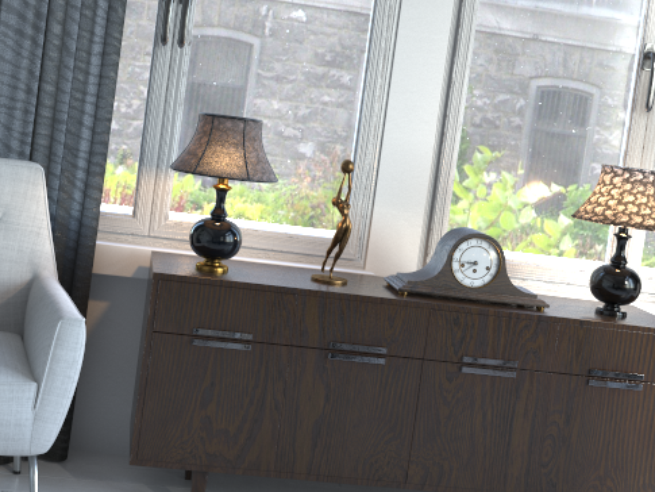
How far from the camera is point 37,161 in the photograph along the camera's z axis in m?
3.13

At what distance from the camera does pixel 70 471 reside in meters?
3.26

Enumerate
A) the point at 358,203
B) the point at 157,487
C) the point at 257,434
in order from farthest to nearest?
the point at 358,203
the point at 157,487
the point at 257,434

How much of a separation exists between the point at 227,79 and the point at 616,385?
1347 mm

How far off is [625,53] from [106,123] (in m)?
1.55

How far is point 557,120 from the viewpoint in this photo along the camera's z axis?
355 cm

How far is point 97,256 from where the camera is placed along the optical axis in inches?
130

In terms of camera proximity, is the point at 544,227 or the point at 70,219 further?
the point at 544,227

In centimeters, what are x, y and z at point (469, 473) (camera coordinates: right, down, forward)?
(36, 58, 310)

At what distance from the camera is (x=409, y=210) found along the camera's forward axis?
3494 mm

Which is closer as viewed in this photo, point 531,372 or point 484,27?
point 531,372

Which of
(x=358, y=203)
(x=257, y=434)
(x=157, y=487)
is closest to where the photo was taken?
(x=257, y=434)

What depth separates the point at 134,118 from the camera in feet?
11.0

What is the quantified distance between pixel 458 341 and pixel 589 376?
0.37m

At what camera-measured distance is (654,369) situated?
3.15 metres

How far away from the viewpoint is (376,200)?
3.47 m

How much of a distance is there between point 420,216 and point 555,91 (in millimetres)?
550

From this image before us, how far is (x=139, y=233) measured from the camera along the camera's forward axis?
3.37m

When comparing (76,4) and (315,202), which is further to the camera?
(315,202)

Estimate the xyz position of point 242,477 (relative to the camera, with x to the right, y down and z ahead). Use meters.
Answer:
(-0.24, 0.65, 3.41)

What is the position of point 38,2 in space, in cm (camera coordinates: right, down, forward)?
(-76, -64, 310)

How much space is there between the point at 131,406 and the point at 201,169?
0.87m

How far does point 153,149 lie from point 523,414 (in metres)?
1.24
